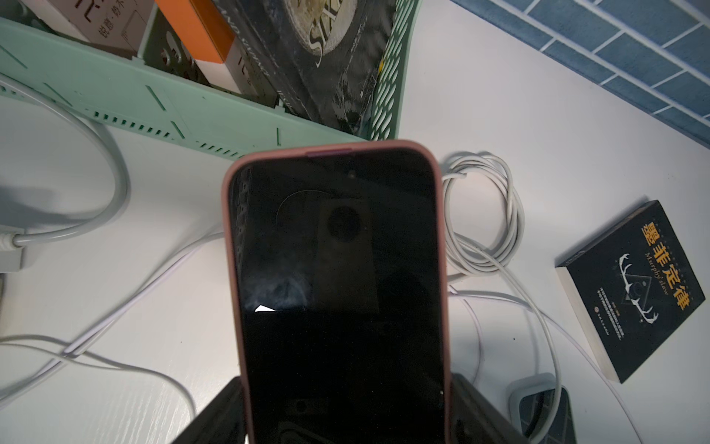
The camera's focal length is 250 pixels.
### Work out how far the spot at pixel (605, 403) is from the camera's viewpoint. Measure in cm.
30.4 cm.

### Work out how far the spot at pixel (128, 120) is from the camera's viewpoint. Measure in cm.
19.6 cm.

### Work out how far the spot at pixel (73, 29) is from the camera's viewpoint. Measure in cm.
13.7 cm.

### Work out how far the spot at pixel (142, 381) is from the camera's viewpoint. Measure in cm.
19.3 cm.

